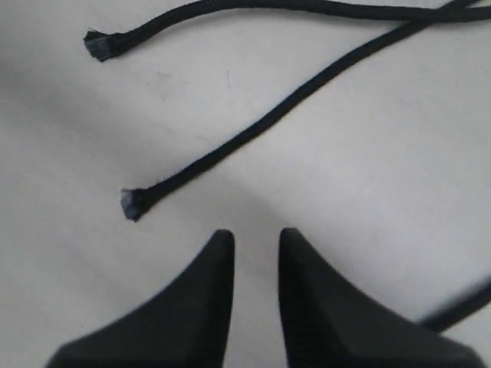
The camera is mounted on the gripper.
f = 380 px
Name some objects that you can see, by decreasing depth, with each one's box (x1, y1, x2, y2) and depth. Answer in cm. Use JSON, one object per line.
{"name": "black cord", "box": [84, 0, 491, 61], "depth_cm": 20.5}
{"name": "black cord", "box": [121, 0, 477, 222], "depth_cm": 20.4}
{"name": "black cord", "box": [418, 281, 491, 333], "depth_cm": 19.2}

